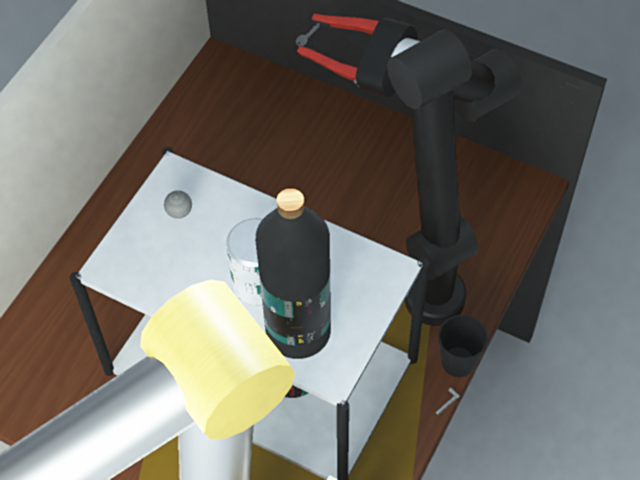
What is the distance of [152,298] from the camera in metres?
1.66

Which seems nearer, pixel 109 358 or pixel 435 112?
pixel 435 112

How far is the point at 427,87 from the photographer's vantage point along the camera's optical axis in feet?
5.08

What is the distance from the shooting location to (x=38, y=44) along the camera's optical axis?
10.143ft

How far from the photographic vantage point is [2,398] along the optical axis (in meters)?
1.91

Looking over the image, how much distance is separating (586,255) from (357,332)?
1240 millimetres

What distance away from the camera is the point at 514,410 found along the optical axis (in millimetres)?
2545

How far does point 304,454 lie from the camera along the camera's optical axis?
1.84 meters

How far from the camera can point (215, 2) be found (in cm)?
220.8

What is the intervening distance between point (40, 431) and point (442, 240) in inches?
30.66

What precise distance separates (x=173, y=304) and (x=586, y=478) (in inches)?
60.18

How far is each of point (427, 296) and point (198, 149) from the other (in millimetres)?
511

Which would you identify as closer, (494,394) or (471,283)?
(471,283)

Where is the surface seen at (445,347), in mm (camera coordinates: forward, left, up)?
(1925, -197, -169)

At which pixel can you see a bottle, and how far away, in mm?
(295, 277), 1431 mm

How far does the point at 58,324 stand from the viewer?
198.0cm

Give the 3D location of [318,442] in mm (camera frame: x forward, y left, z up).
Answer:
(1854, 2, -306)

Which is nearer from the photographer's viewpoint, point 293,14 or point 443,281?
point 443,281
